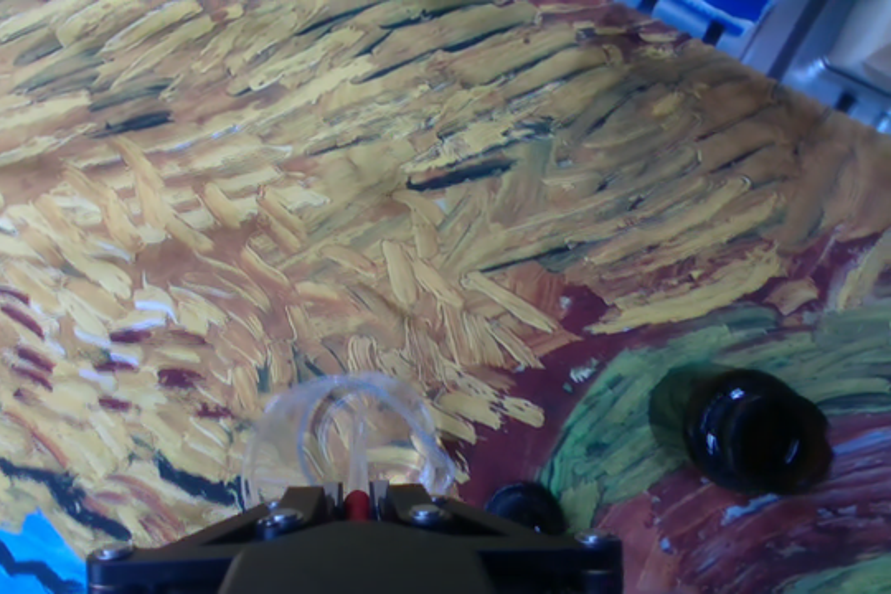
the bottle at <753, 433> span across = 5.8 cm
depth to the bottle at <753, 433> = 31.1 cm
